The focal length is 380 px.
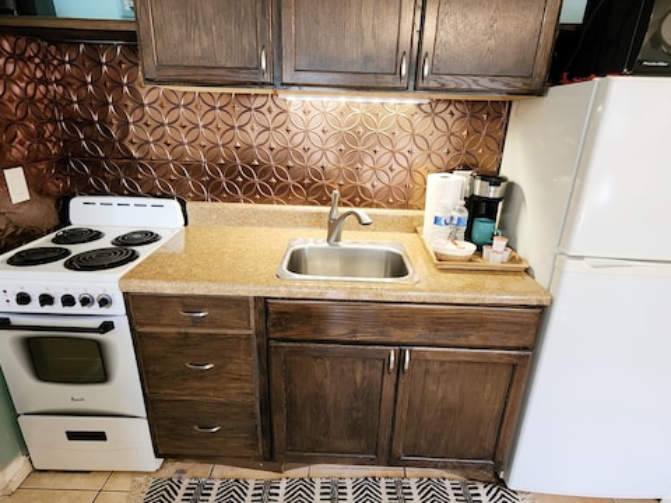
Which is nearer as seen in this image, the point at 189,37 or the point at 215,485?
the point at 189,37

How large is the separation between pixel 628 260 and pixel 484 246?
0.47 m

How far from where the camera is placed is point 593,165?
44.5 inches

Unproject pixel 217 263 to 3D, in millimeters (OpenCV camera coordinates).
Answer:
(-458, 46, 1456)

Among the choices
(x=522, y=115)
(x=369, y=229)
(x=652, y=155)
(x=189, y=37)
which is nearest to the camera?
(x=652, y=155)

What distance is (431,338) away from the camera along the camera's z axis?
1.35m

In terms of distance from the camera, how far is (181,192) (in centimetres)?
189

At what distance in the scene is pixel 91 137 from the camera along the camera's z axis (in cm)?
180

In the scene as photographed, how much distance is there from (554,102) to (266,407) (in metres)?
1.55

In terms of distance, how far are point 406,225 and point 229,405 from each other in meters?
1.15

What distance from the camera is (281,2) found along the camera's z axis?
1.29m

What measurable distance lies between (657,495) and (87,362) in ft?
7.62

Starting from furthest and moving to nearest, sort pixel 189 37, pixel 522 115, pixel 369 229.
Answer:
pixel 369 229, pixel 522 115, pixel 189 37

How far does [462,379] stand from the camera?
141 centimetres

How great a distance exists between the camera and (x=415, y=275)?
1399mm

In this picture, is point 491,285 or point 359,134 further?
point 359,134

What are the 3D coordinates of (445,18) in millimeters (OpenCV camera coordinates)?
(378, -802, 1303)

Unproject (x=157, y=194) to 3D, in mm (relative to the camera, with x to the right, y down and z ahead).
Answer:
(-904, -287, 1899)

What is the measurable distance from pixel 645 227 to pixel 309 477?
62.5 inches

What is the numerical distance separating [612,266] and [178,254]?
1.57 meters

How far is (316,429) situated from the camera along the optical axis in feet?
4.99

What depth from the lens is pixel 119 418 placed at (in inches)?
58.7

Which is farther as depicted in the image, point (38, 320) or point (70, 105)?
point (70, 105)
